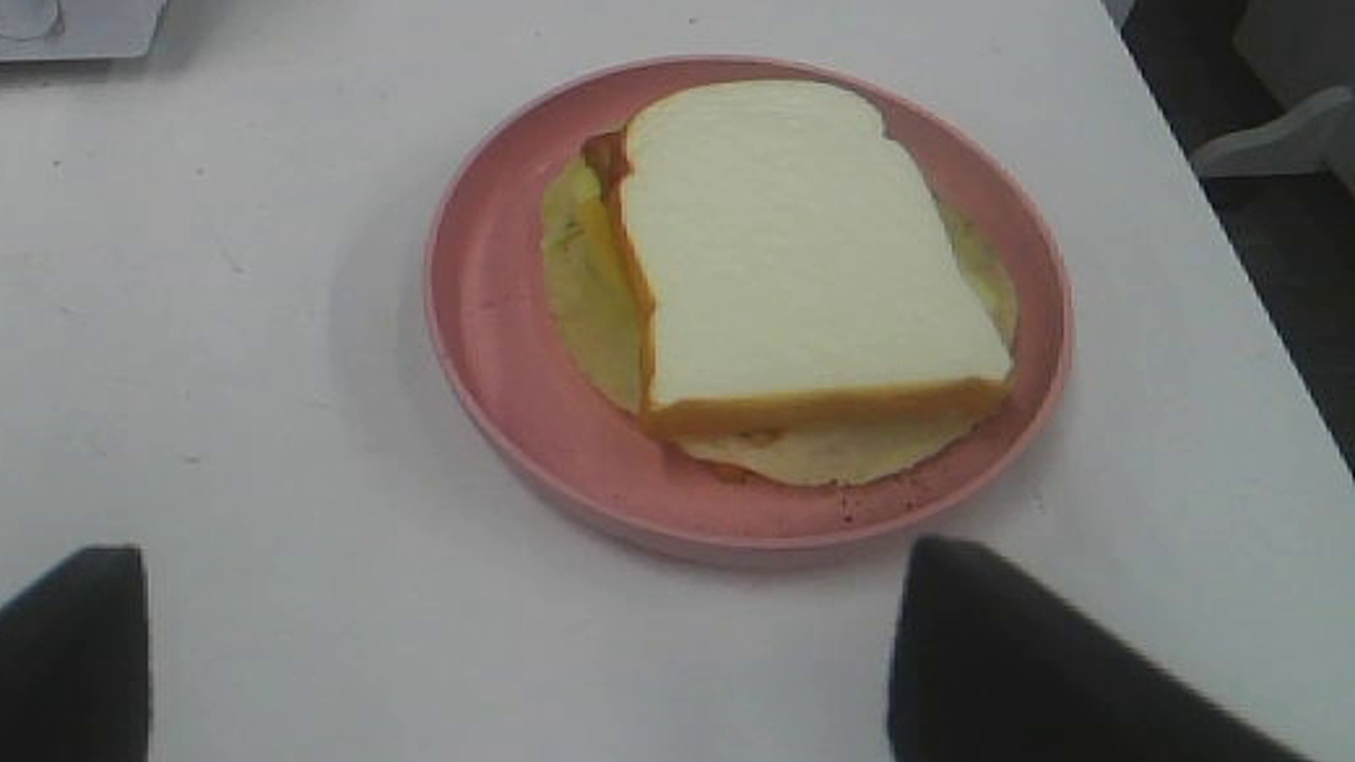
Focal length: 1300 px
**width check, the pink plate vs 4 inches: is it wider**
yes

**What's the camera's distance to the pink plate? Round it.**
~17 inches

